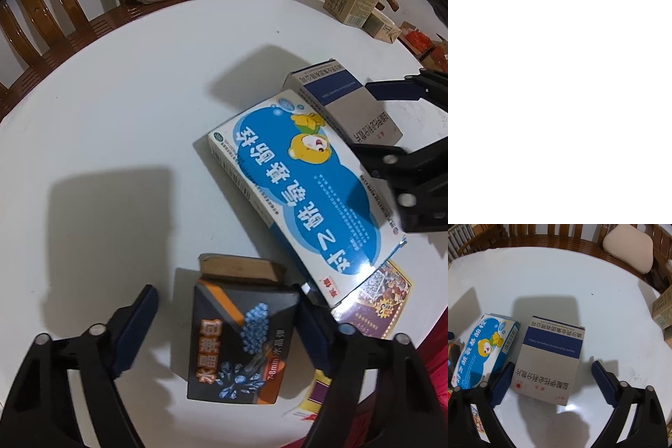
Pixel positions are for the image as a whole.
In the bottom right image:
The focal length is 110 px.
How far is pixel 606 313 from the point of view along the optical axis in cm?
14.3

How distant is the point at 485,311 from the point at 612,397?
20.0cm

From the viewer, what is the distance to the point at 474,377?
77 millimetres

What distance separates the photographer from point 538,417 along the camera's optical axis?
0.099m

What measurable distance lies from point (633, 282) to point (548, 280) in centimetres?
18.8

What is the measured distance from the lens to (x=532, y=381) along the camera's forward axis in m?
0.094

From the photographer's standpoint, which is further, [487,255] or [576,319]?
[487,255]

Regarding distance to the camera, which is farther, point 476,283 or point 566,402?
point 476,283

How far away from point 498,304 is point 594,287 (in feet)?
0.522

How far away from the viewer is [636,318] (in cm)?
14.4

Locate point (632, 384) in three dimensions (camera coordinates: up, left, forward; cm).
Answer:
(-6.8, -10.4, 11.3)

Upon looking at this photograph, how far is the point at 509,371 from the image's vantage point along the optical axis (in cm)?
9.5

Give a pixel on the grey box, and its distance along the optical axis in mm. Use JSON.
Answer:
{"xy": [549, 360], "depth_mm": 102}

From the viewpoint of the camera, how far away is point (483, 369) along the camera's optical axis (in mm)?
82

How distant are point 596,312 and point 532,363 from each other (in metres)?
0.108

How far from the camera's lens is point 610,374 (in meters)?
0.085

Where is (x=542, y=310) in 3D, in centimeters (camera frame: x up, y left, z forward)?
(3.5, 2.4, 14.1)
